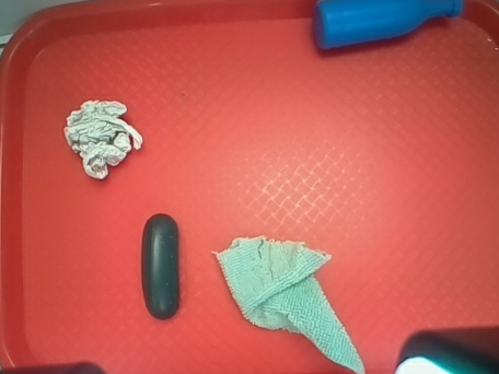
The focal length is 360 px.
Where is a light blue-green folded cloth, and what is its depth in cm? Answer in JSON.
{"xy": [287, 293], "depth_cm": 27.0}
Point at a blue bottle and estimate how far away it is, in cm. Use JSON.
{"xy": [380, 18], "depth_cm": 27.5}
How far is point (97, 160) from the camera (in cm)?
28.5
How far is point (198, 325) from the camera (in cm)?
29.0
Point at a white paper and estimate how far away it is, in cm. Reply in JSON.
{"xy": [101, 138], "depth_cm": 28.5}
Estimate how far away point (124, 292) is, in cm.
29.2
